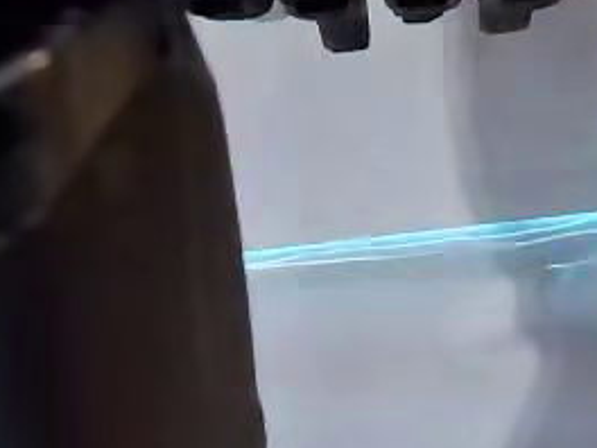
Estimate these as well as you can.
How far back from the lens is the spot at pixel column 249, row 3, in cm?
12.8cm
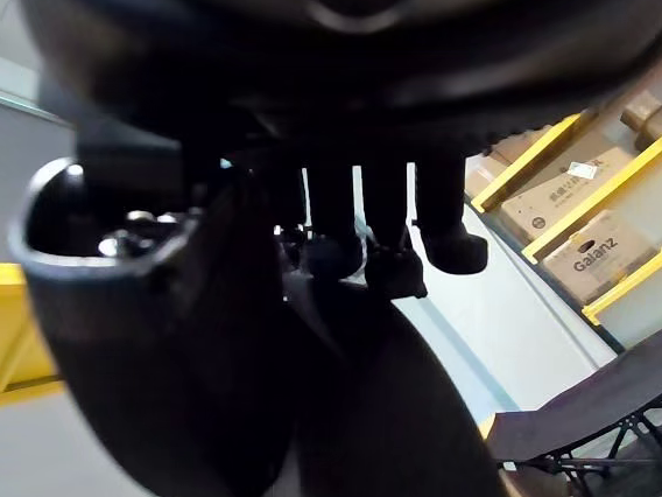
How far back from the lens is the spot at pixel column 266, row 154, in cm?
7.0cm
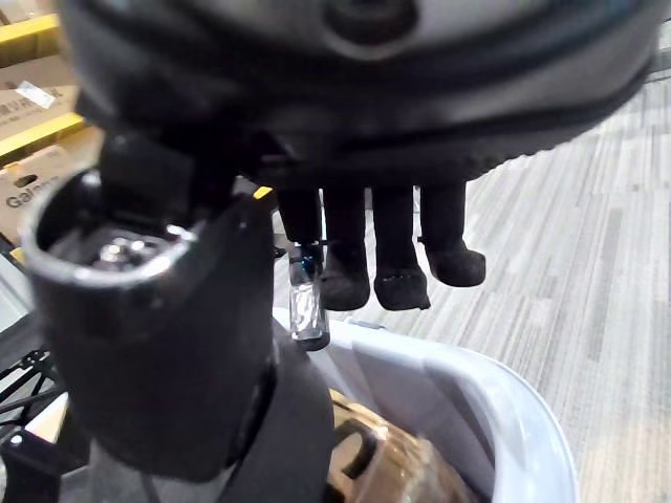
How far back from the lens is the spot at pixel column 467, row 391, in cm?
16.9cm
